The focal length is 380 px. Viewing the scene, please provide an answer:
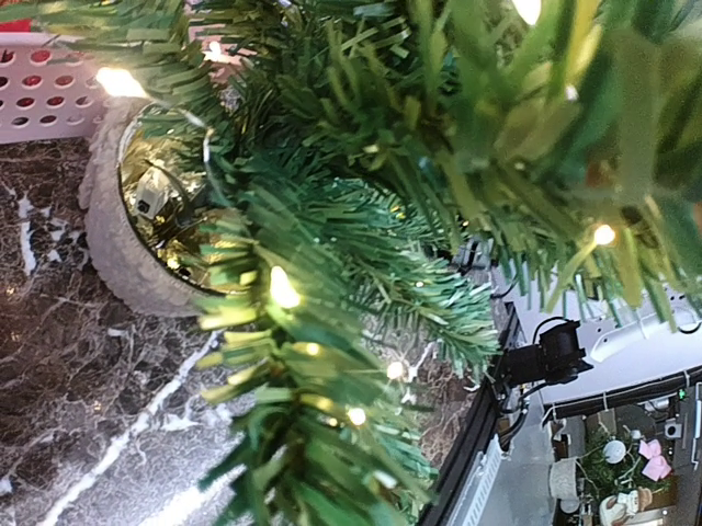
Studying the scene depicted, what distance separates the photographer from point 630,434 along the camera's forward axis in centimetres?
61.5

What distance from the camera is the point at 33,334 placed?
12.6cm

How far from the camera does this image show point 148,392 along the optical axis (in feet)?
0.534

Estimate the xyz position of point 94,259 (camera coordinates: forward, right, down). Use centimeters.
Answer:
(15.3, -11.8, -0.3)

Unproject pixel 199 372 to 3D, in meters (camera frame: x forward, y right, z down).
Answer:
(0.189, -0.077, 0.058)

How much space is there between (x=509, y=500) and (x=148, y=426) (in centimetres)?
55.5

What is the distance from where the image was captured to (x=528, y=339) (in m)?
0.773

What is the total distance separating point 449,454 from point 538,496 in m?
0.453

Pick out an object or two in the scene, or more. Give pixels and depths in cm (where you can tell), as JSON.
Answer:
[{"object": "branches", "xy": [362, 252]}, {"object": "pot", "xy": [115, 258], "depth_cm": 13.2}]

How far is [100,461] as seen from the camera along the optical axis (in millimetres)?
131

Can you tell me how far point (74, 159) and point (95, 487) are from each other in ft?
0.541

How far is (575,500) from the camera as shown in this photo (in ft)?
2.123

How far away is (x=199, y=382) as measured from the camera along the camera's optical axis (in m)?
0.187

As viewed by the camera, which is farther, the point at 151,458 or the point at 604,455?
the point at 604,455

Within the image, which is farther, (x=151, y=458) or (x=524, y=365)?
(x=524, y=365)

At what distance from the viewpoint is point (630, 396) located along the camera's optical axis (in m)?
0.631

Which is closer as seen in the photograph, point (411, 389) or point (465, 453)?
point (411, 389)

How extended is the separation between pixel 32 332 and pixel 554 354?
0.601m
